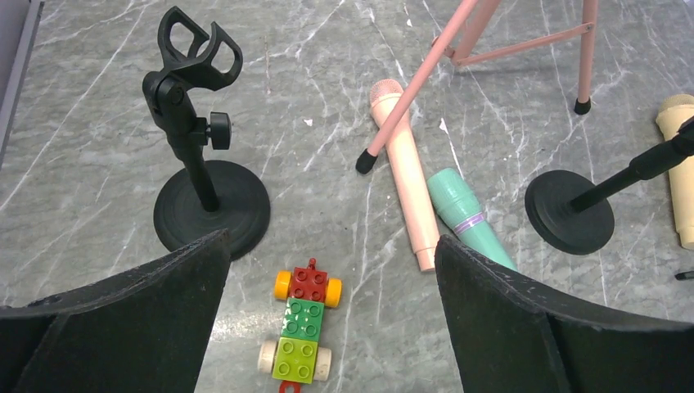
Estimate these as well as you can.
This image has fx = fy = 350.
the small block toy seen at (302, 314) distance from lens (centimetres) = 29.9
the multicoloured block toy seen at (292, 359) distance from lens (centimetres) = 28.3
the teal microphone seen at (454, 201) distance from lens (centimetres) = 37.8
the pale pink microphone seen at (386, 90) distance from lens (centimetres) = 42.0
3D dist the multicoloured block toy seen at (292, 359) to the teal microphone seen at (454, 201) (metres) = 0.225
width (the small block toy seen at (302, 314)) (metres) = 0.031
